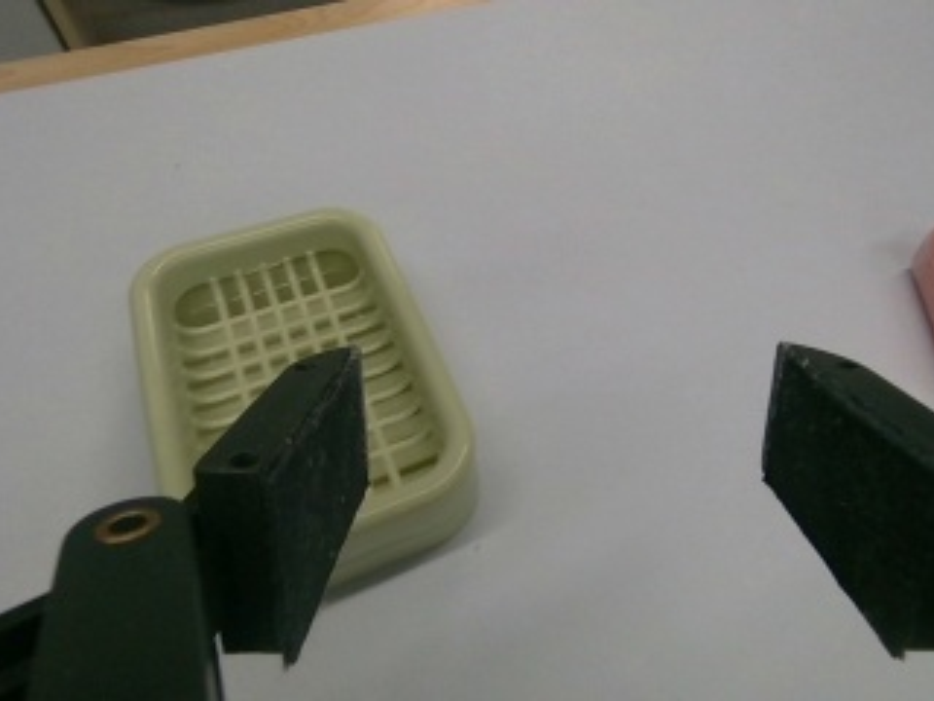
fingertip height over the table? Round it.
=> Approx. 10 cm
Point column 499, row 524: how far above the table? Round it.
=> Approx. 0 cm
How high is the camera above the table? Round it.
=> Approx. 19 cm
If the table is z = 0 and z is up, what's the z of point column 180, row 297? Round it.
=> Approx. 2 cm
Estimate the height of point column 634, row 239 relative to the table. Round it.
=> Approx. 0 cm
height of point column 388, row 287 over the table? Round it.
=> Approx. 3 cm
